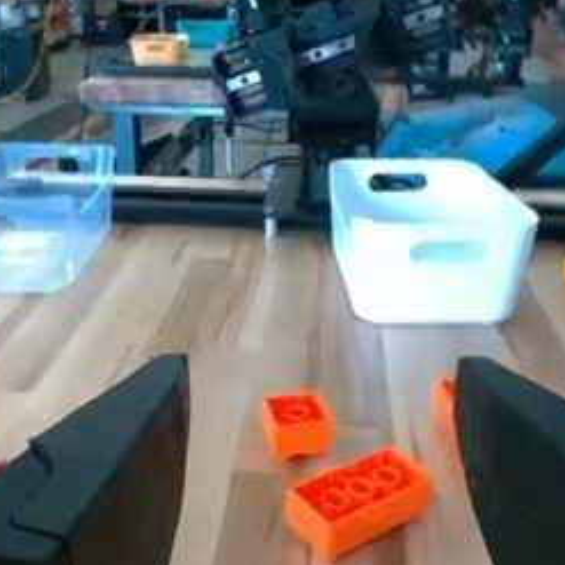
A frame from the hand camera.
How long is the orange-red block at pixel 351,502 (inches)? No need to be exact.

3 inches

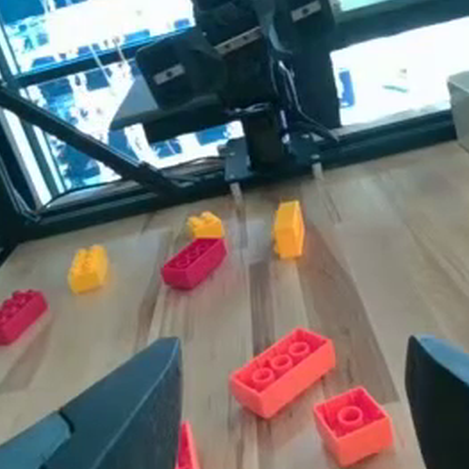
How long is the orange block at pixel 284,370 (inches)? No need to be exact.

3 inches

